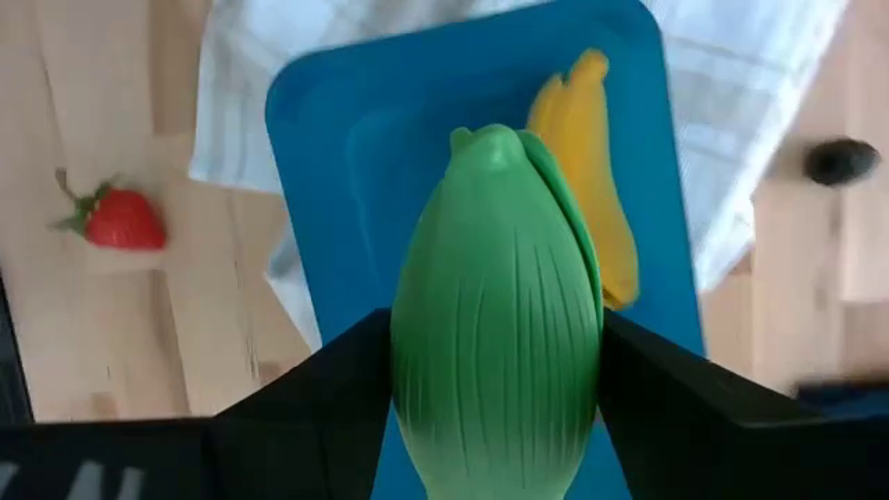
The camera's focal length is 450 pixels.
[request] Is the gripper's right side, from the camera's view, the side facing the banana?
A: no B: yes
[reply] B
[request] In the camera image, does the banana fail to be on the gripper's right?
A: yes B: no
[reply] B
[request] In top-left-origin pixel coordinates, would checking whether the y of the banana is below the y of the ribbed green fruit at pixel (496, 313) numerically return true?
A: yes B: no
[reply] A
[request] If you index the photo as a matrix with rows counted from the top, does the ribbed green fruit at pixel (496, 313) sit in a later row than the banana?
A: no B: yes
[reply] B
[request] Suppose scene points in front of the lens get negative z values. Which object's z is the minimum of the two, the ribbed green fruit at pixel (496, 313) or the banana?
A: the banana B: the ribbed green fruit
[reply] A
